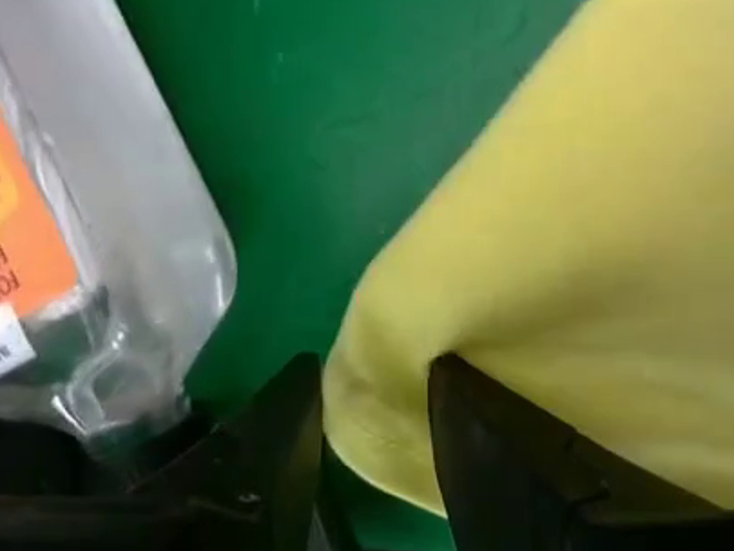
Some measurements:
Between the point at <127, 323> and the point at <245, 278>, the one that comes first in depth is the point at <127, 323>.
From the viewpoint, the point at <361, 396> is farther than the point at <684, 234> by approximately 1.2 in.
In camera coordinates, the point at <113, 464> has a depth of 5.1 in.
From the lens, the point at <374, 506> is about 5.1 in away.
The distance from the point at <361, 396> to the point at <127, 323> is 2.0 in.
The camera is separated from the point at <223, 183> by 5.3 in.
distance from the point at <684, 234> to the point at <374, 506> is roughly 3.2 in
